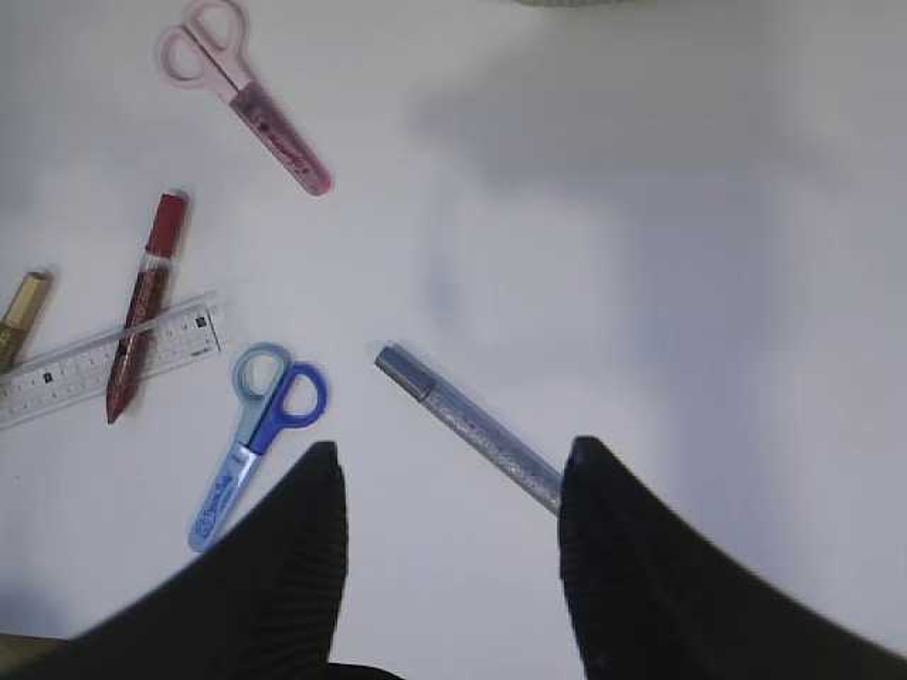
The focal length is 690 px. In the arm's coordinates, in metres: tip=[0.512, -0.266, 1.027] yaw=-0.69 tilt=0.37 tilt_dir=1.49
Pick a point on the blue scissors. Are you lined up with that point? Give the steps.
Blue scissors: at (265, 417)
Where the gripper would land: (542, 308)
Gap right in the picture ≈ -0.148 m
Gap up in the picture ≈ -0.061 m
Picture right, in the arm's axes = (cos(yaw), sin(yaw)) = (cos(-0.69), sin(-0.69)) = (0.771, -0.637)
Picture up, in the arm's axes = (-sin(yaw), cos(yaw)) = (0.637, 0.771)
Move = gap right · picture right + gap up · picture up = -0.148 · (0.771, -0.637) + (-0.061) · (0.637, 0.771) = (-0.153, 0.047) m
New position = tip + move = (0.512, -0.266) + (-0.153, 0.047) = (0.359, -0.219) m
Distance to move = √((-0.153)² + 0.047²) = 0.160 m
Lined up (within 0.02 m)? 0.160 ≥ 0.02, so no
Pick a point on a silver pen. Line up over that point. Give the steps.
Silver pen: at (502, 449)
Where the gripper would land: (542, 308)
Gap right in the picture ≈ -0.018 m
Gap up in the picture ≈ -0.071 m
Picture right, in the arm's axes = (cos(yaw), sin(yaw)) = (cos(-0.69), sin(-0.69)) = (0.771, -0.637)
Picture up, in the arm's axes = (-sin(yaw), cos(yaw)) = (0.637, 0.771)
Move = gap right · picture right + gap up · picture up = -0.018 · (0.771, -0.637) + (-0.071) · (0.637, 0.771) = (-0.059, -0.043) m
New position = tip + move = (0.512, -0.266) + (-0.059, -0.043) = (0.453, -0.309) m
Distance to move = √((-0.059)² + (-0.043)²) = 0.073 m
Lined up to begin with (within 0.02 m)? 0.073 ≥ 0.02, so no
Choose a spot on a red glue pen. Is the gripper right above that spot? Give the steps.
Red glue pen: at (149, 291)
Where the gripper would land: (542, 308)
Gap right in the picture ≈ -0.213 m
Gap up in the picture ≈ 0.005 m
Picture right, in the arm's axes = (cos(yaw), sin(yaw)) = (cos(-0.69), sin(-0.69)) = (0.771, -0.637)
Picture up, in the arm's axes = (-sin(yaw), cos(yaw)) = (0.637, 0.771)
Move = gap right · picture right + gap up · picture up = -0.213 · (0.771, -0.637) + 0.005 · (0.637, 0.771) = (-0.161, 0.140) m
New position = tip + move = (0.512, -0.266) + (-0.161, 0.140) = (0.351, -0.126) m
Distance to move = √((-0.161)² + 0.140²) = 0.213 m
Lined up (within 0.02 m)? 0.213 ≥ 0.02, so no
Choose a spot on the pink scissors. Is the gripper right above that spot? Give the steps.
Pink scissors: at (224, 74)
Where the gripper would land: (542, 308)
Gap right in the picture ≈ -0.172 m
Gap up in the picture ≈ 0.122 m
Picture right, in the arm's axes = (cos(yaw), sin(yaw)) = (cos(-0.69), sin(-0.69)) = (0.771, -0.637)
Picture up, in the arm's axes = (-sin(yaw), cos(yaw)) = (0.637, 0.771)
Move = gap right · picture right + gap up · picture up = -0.172 · (0.771, -0.637) + 0.122 · (0.637, 0.771) = (-0.055, 0.204) m
New position = tip + move = (0.512, -0.266) + (-0.055, 0.204) = (0.457, -0.062) m
Distance to move = √((-0.055)² + 0.204²) = 0.211 m
Lined up (within 0.02 m)? 0.211 ≥ 0.02, so no
